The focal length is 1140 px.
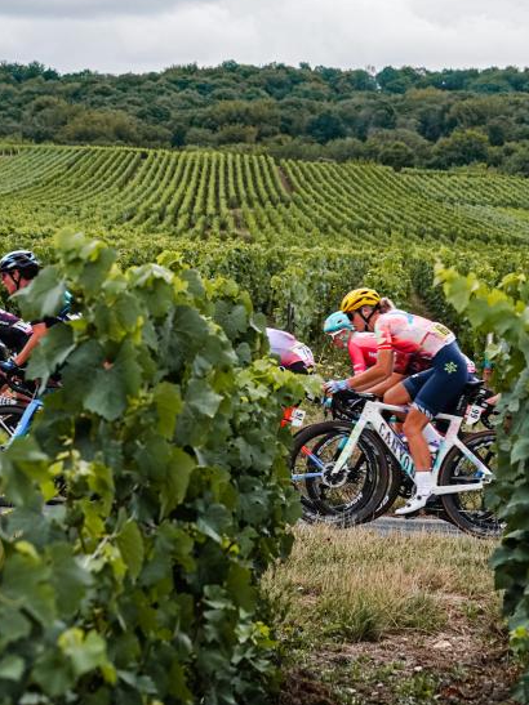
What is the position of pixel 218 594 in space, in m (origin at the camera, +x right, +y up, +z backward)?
(-0.18, -0.94, -4.50)

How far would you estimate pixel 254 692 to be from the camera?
506cm

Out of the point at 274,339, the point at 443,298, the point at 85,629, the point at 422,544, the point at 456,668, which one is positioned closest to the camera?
the point at 85,629

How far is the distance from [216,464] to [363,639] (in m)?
1.89

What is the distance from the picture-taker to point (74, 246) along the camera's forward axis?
356cm

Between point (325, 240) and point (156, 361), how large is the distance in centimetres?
4517

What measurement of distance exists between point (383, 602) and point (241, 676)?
5.36 feet

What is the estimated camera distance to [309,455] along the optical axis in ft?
29.1

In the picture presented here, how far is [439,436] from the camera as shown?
8.74 m

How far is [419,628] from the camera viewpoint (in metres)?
6.47

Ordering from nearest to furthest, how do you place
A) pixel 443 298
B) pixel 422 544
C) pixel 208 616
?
1. pixel 208 616
2. pixel 422 544
3. pixel 443 298

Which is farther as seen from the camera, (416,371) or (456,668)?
(416,371)

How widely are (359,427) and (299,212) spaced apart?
2326 inches

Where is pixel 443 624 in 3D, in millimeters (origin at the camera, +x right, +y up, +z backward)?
(1021, -1553, -6544)

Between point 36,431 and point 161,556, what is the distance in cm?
57

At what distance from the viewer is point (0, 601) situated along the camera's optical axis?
2.37 meters

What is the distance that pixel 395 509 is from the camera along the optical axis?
947cm

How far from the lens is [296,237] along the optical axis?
1974 inches

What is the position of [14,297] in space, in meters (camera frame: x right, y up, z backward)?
(-0.87, 0.20, -4.04)

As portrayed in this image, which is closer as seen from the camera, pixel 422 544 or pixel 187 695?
pixel 187 695

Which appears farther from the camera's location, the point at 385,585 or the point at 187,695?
the point at 385,585

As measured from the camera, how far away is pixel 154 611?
352 centimetres

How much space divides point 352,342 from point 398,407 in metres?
0.69
